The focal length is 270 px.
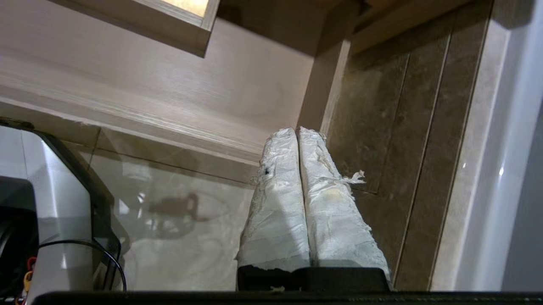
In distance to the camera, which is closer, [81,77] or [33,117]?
[81,77]

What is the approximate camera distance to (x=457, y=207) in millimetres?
385

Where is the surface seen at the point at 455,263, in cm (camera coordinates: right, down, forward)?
(26.1, 15.5, 38.5)

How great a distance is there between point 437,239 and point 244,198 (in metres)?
0.567

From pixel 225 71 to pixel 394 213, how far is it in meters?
0.425

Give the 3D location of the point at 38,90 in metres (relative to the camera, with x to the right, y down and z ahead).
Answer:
(-0.380, -0.105, 0.433)

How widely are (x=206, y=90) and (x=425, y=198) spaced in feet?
1.450

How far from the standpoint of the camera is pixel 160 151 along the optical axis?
751 millimetres

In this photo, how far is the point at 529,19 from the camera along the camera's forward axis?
0.398 m

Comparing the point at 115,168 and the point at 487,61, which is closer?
the point at 487,61

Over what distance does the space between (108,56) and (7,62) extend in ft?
0.475

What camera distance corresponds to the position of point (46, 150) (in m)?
0.484

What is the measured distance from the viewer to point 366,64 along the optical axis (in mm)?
644

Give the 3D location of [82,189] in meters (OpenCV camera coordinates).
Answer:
(-0.375, 0.067, 0.528)

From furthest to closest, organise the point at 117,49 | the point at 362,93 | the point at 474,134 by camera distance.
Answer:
the point at 362,93 > the point at 117,49 > the point at 474,134

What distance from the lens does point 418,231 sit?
0.418m

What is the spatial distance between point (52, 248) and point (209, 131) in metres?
0.363

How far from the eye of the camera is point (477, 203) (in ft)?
1.264

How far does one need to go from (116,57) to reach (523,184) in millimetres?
694

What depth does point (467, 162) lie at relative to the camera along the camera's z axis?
1.272ft

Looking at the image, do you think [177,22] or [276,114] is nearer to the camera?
[177,22]

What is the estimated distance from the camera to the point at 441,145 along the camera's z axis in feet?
1.361

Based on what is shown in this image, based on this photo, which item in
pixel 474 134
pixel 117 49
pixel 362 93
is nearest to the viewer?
pixel 474 134
